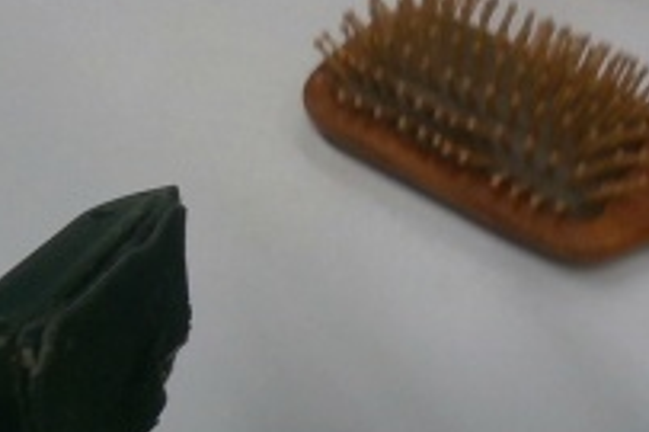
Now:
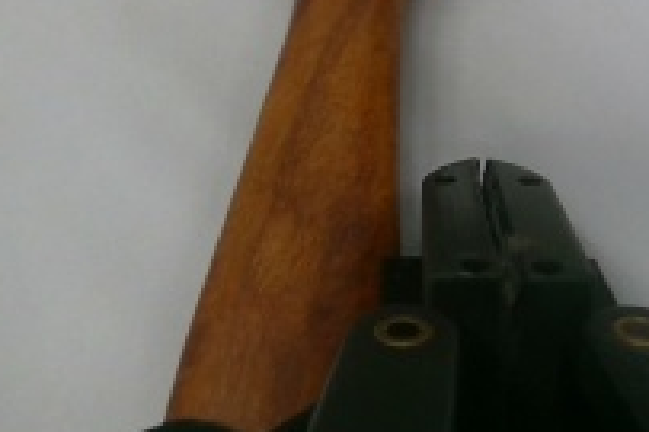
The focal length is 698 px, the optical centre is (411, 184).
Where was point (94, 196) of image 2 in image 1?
[430, 388]
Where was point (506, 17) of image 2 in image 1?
out of view
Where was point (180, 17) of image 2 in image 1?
[466, 288]
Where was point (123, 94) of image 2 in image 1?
[439, 330]
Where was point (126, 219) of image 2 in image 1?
[450, 402]
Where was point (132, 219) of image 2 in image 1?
[454, 402]
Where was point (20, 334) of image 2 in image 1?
out of view
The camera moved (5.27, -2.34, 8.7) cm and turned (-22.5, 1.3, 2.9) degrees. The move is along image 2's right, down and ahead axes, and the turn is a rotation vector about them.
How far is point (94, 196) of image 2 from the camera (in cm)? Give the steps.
Match in image 1: (430, 388)
Lens distortion: small
With the camera's turn undone = (430, 388) rotated by (22.5, -1.3, -2.9) degrees = (417, 107)
Shift in x = 417 - 94 = 323 px
Pixels from centre = 417 - 411 = 6 px
Depth = (focal length * move right - pixels from centre * move ahead) / shift = (698 * 5.27 - 6 * 8.7) / 323 = (3678.46 - 52.2) / 323 = 3626.26 / 323 = 11.2 cm
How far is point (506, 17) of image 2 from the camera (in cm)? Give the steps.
Match in image 1: out of view, so can't triangulate
Depth by eye: about 12.9 cm
